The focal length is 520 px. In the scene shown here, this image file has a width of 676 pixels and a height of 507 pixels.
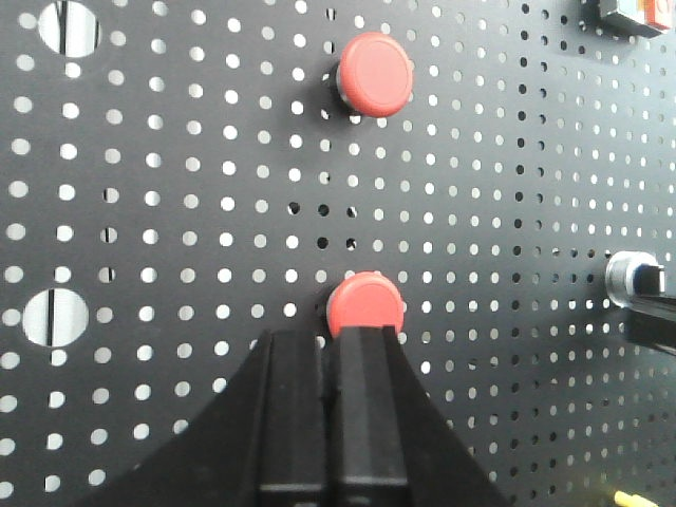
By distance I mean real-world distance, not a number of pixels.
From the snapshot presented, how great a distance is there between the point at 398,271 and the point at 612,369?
0.184 m

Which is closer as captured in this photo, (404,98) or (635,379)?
(404,98)

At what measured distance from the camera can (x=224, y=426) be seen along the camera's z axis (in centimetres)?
7.7

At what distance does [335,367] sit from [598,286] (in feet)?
0.960

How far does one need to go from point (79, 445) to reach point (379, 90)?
0.623 ft

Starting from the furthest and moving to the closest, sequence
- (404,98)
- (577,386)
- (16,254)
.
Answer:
(577,386)
(404,98)
(16,254)

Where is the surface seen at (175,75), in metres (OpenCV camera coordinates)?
(-0.063, -0.065, 0.220)

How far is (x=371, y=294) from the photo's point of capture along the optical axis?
0.235 metres

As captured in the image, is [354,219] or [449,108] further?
[449,108]

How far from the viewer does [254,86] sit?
234 mm

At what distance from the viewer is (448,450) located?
75 millimetres

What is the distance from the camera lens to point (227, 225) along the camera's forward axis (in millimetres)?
229

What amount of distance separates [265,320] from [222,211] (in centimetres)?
5.3

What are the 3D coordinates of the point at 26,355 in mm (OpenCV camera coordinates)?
(-112, 47, 196)

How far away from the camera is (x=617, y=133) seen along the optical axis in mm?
338

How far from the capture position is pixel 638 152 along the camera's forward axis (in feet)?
1.140

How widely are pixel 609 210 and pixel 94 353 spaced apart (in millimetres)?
310

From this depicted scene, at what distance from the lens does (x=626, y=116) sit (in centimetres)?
34.1

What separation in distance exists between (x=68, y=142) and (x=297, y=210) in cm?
10.0

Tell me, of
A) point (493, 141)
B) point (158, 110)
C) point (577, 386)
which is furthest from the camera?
point (577, 386)

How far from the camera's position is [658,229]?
361 mm

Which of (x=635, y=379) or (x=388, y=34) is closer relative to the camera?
(x=388, y=34)

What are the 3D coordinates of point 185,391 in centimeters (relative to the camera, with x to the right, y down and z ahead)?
(-6.0, 6.9, 22.2)
